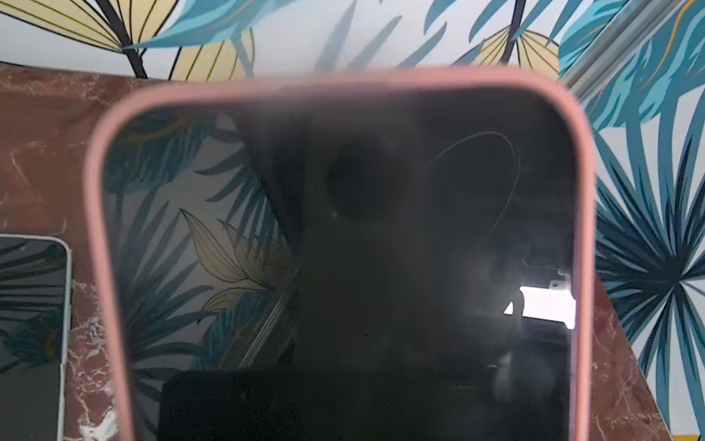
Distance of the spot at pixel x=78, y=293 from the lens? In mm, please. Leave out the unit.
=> 367
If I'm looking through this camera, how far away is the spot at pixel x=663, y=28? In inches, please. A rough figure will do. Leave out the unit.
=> 24
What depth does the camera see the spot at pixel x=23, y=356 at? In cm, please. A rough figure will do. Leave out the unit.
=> 32
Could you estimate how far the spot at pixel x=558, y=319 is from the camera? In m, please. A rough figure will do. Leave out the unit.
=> 0.08
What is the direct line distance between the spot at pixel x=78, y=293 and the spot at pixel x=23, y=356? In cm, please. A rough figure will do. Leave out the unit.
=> 6
